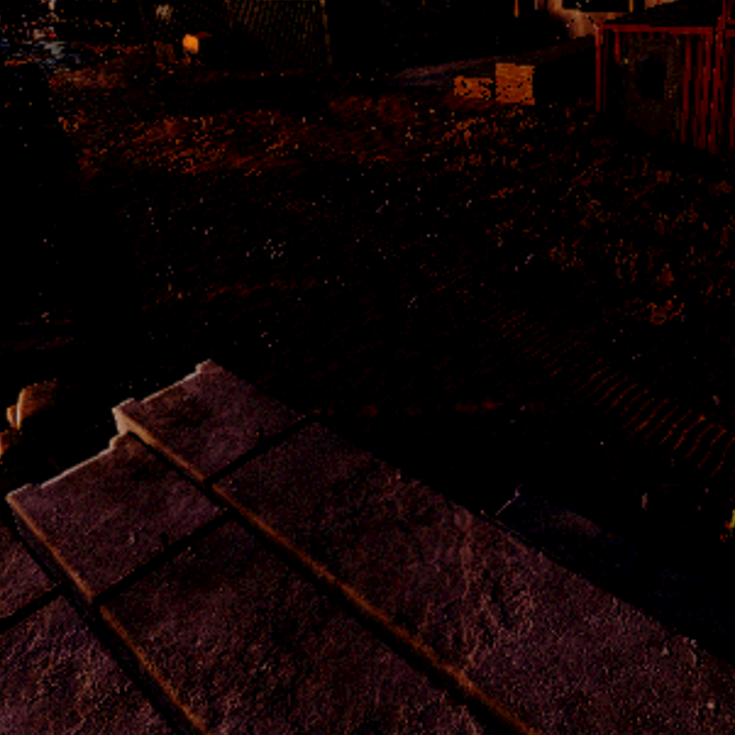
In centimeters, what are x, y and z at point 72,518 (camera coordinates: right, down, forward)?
(-120, 58, 338)

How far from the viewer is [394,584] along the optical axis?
2887 millimetres

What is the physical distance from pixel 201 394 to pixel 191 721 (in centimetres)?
177

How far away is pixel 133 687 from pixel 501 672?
115cm

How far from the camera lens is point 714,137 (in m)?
14.2

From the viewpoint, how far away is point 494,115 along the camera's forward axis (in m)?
19.0

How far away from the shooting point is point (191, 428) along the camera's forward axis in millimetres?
3817

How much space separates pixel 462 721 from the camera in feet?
8.01

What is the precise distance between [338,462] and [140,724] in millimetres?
1249

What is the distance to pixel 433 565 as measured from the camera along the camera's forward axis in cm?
294

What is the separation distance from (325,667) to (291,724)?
0.65ft

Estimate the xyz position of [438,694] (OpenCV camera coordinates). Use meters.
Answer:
(0.22, 0.95, 2.52)

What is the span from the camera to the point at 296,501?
3304 mm

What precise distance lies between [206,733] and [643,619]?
4.56 feet

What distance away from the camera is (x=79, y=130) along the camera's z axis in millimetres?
21921

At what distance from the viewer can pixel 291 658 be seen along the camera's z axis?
8.84ft

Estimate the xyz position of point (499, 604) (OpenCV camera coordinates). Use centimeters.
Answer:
(45, 77, 276)
